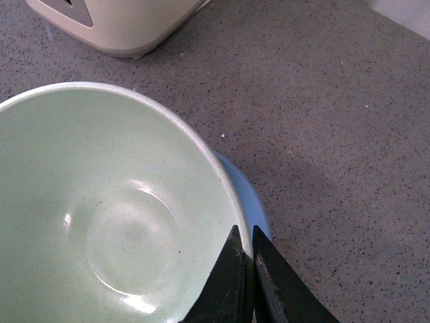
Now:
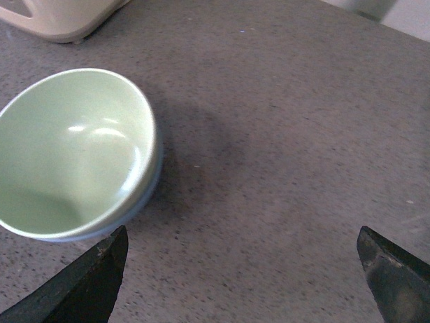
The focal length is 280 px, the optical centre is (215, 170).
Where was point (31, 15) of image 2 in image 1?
[92, 25]
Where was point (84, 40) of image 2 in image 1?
[144, 55]
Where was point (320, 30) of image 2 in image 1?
[421, 73]
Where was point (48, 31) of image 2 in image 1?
[108, 44]
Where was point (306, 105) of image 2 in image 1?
[408, 170]
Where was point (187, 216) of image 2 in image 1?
hidden
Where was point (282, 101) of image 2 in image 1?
[380, 162]
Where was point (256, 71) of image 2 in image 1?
[349, 119]
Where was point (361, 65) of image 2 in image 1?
out of view
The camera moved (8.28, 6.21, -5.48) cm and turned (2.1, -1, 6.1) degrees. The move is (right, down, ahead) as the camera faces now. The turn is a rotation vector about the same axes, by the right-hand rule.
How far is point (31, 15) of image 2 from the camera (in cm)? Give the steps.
Match in image 1: (92, 25)
Lens distortion: small
Without the rotation = (92, 25) rotated by (-2.1, 1, -6.1) degrees = (86, 52)
Parallax in x = 86 − 31 = 55 px
Pixels from centre = 86 − 215 = -129 px
Depth = (focal length × move right − pixels from centre × move ahead) ÷ parallax = (280 × 8.28 − (-129) × (-5.48)) ÷ 55 = (2318.4 − 706.92) ÷ 55 = 1611.48 ÷ 55 = 29.3 cm
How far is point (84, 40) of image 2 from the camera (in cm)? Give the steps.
Match in image 1: (144, 55)
Lens distortion: small
Without the rotation = (144, 55) rotated by (-2.1, 1, -6.1) degrees = (139, 75)
Parallax in x = 139 − 84 = 55 px
Pixels from centre = 139 − 215 = -76 px
Depth = (focal length × move right − pixels from centre × move ahead) ÷ parallax = (280 × 8.28 − (-76) × (-5.48)) ÷ 55 = (2318.4 − 416.48) ÷ 55 = 1901.92 ÷ 55 = 34.6 cm
